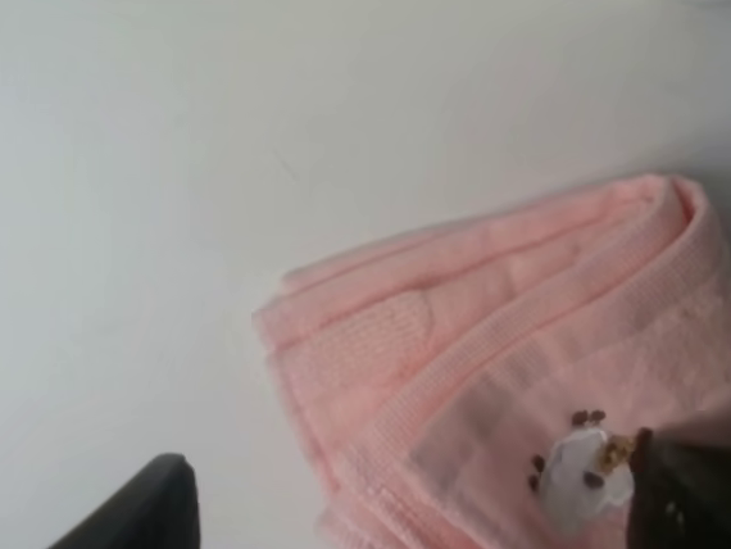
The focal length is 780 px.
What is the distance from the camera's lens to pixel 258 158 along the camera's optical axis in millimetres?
203

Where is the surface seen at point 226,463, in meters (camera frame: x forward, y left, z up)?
(0.219, 0.039, -0.053)

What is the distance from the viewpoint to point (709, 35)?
19.4 centimetres

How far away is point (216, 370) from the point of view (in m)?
0.215

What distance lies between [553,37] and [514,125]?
2.3cm

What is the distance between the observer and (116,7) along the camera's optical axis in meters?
0.192

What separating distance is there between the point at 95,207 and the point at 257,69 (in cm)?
5.4

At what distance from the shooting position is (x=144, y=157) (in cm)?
20.0

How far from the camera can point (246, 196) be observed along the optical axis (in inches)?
8.09

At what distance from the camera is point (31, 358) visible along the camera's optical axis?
0.209 m

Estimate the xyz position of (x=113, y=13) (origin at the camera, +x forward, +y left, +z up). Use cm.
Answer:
(19.2, 6.1, 6.3)

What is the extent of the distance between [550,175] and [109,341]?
4.92 inches

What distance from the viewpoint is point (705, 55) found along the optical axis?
0.195 meters

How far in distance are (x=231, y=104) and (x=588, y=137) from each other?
0.091m

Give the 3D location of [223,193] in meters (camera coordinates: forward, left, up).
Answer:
(0.205, 0.037, 0.021)

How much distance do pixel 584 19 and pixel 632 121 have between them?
0.093ft

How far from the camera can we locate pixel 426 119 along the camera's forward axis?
0.659 ft

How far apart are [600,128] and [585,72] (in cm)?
1.5
